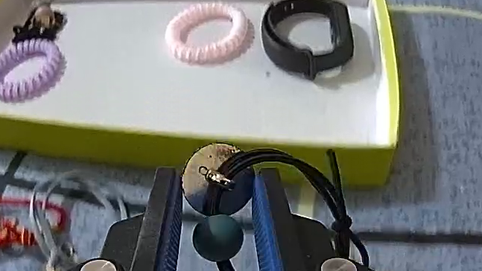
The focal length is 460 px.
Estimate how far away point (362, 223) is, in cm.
18.3
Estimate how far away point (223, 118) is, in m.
0.238
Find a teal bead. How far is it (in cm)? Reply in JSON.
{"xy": [217, 235], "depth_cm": 11.4}
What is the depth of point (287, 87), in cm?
24.9
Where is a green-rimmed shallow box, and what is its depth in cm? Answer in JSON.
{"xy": [123, 103], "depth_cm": 25.4}
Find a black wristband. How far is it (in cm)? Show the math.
Location: (292, 56)
Edge pixels: (262, 37), (352, 37)
Size in the image = 352 − 262 = 90 px
Real size ≈ 5.0 cm
Depth = focal length × real size / size in the image = 460 × 5.0 / 90 = 25.6 cm
